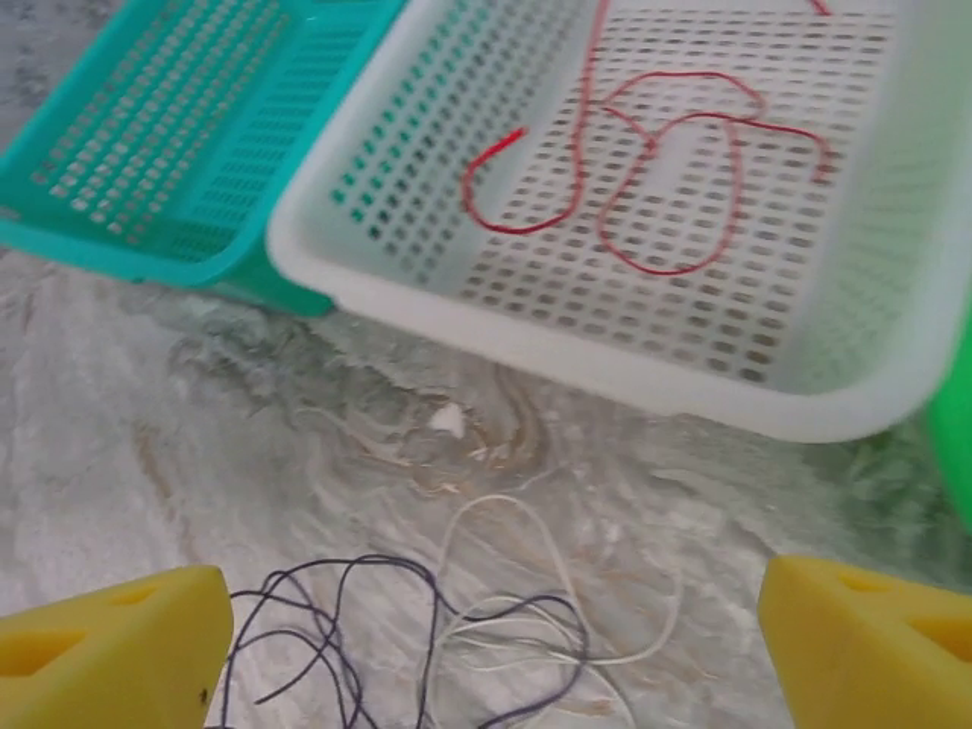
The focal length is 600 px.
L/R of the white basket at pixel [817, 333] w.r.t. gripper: right
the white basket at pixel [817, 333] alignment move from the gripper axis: 144 millimeters to the right, 26 millimeters down
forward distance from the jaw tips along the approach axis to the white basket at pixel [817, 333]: 170 millimeters
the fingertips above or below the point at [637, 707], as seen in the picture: above
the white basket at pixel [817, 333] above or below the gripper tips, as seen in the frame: above
